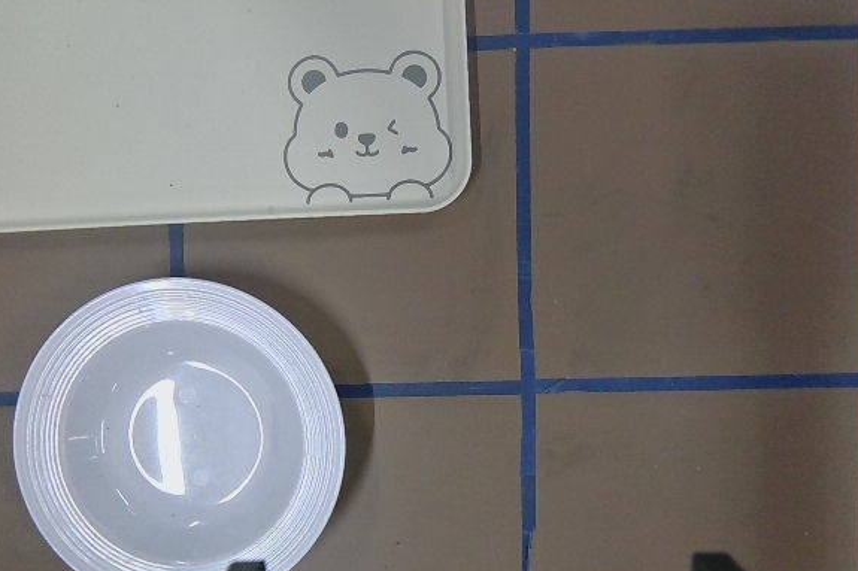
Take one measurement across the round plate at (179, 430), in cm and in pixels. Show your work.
True span ≈ 22.4 cm
Edges: (24, 498), (332, 384)
Span in the image = √((332 − 24)² + (498 − 384)²) = 328 px
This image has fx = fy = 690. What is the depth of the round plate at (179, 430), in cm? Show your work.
Distance from the camera = focal length × true span / span in the image = 690 × 22.4 / 328 = 47.1 cm
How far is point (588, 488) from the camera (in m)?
0.480
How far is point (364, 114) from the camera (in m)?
0.470
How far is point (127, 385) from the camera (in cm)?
47.4
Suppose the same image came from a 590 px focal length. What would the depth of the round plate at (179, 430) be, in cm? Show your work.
Distance from the camera = focal length × true span / span in the image = 590 × 22.4 / 328 = 40.3 cm
